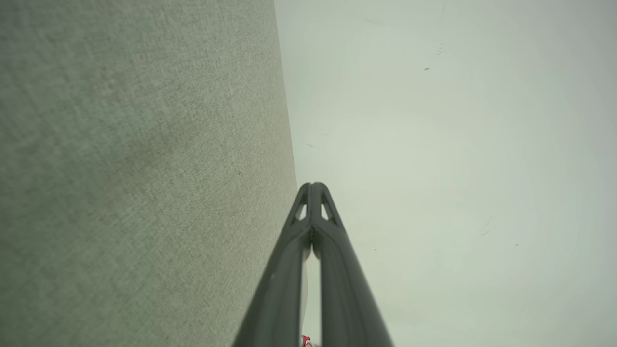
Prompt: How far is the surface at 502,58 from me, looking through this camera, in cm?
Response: 41.0

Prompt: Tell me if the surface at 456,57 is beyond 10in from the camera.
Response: yep

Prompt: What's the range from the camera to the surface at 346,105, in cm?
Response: 48.4

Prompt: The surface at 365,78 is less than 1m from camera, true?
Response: yep

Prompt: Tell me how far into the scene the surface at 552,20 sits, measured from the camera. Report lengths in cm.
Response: 37.5

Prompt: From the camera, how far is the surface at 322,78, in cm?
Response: 46.5

